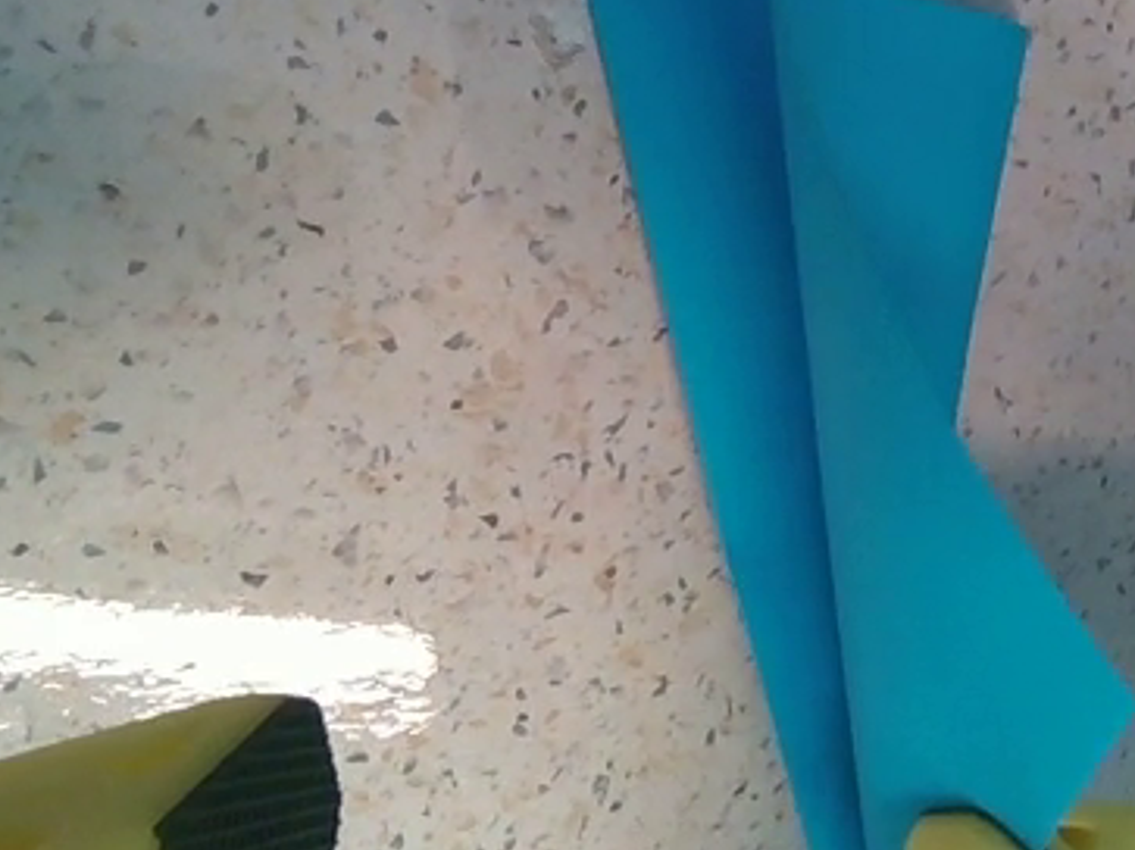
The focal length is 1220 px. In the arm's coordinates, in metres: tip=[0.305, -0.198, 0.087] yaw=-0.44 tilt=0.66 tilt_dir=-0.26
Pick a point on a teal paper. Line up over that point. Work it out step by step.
Teal paper: pixel (817, 117)
Going straight down, the gripper lands at: (385, 410)
Error right in the picture ~ 0.064 m
Error up in the picture ~ 0.029 m
Picture right, in the arm's axes = (cos(yaw), sin(yaw)) = (cos(-0.44), sin(-0.44)) = (0.905, -0.426)
Picture up, in the arm's axes = (-sin(yaw), cos(yaw)) = (0.426, 0.905)
Move = error right * picture right + error up * picture up = 0.064 * (0.905, -0.426) + 0.029 * (0.426, 0.905) = (0.070, -0.001) m
Target = tip + move = (0.305, -0.198) + (0.070, -0.001) = (0.375, -0.199) m
Distance to move = sqrt(0.070**2 + (-0.001)**2) = 0.070 m
Already lined up (within 0.02 m)? 0.070 >= 0.02, so no
